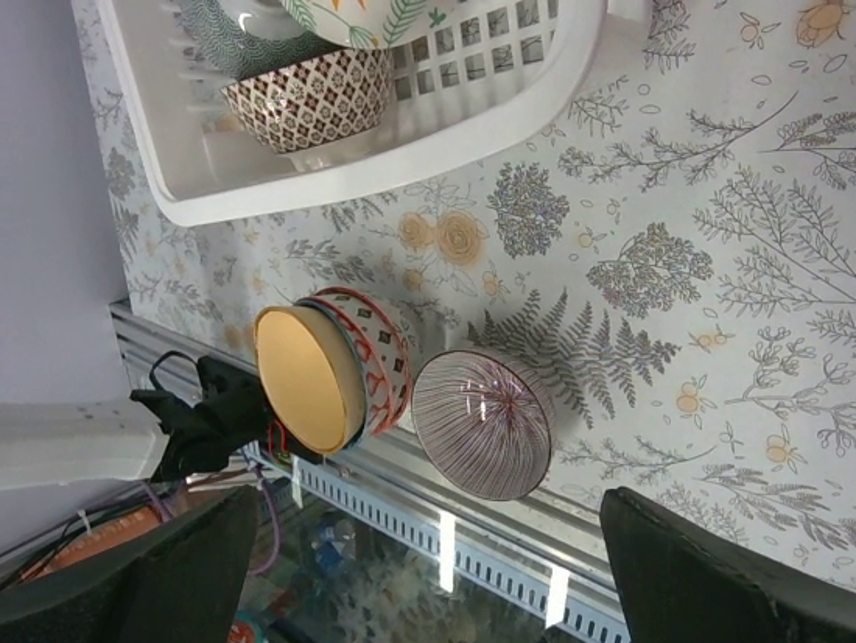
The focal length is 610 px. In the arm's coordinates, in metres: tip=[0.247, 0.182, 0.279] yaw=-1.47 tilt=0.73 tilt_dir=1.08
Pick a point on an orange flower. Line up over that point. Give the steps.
Orange flower: pixel (459, 232)
Where the gripper would land: (719, 231)
Error right in the image ~ -0.175 m
Error up in the image ~ -0.027 m
Image right, in the arm's axes = (cos(yaw), sin(yaw)) = (cos(-1.47), sin(-1.47)) = (0.101, -0.995)
Image up, in the arm's axes = (-sin(yaw), cos(yaw)) = (0.995, 0.101)
Move = error right * image right + error up * image up = -0.175 * (0.101, -0.995) + (-0.027) * (0.995, 0.101) = (-0.045, 0.171) m
Target = tip + move = (0.247, 0.182) + (-0.045, 0.171) = (0.202, 0.353) m
Length of the move = sqrt((-0.045)**2 + 0.171**2) = 0.177 m
Lined up to begin with (within 0.02 m)? 0.177 >= 0.02, so no
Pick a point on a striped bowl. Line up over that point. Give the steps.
Striped bowl: pixel (483, 411)
Where the gripper would land: (719, 231)
Error right in the image ~ -0.136 m
Error up in the image ~ -0.156 m
Image right, in the arm's axes = (cos(yaw), sin(yaw)) = (cos(-1.47), sin(-1.47)) = (0.101, -0.995)
Image up, in the arm's axes = (-sin(yaw), cos(yaw)) = (0.995, 0.101)
Move = error right * image right + error up * image up = -0.136 * (0.101, -0.995) + (-0.156) * (0.995, 0.101) = (-0.169, 0.120) m
Target = tip + move = (0.247, 0.182) + (-0.169, 0.120) = (0.078, 0.302) m
Length of the move = sqrt((-0.169)**2 + 0.120**2) = 0.207 m
Lined up to begin with (within 0.02 m)? 0.207 >= 0.02, so no
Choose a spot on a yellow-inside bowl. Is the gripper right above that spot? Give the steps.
Yellow-inside bowl: pixel (307, 365)
Where the gripper would land: (719, 231)
Error right in the image ~ -0.227 m
Error up in the image ~ -0.105 m
Image right, in the arm's axes = (cos(yaw), sin(yaw)) = (cos(-1.47), sin(-1.47)) = (0.101, -0.995)
Image up, in the arm's axes = (-sin(yaw), cos(yaw)) = (0.995, 0.101)
Move = error right * image right + error up * image up = -0.227 * (0.101, -0.995) + (-0.105) * (0.995, 0.101) = (-0.127, 0.215) m
Target = tip + move = (0.247, 0.182) + (-0.127, 0.215) = (0.120, 0.397) m
Length of the move = sqrt((-0.127)**2 + 0.215**2) = 0.250 m
Lined up (within 0.02 m)? 0.250 >= 0.02, so no
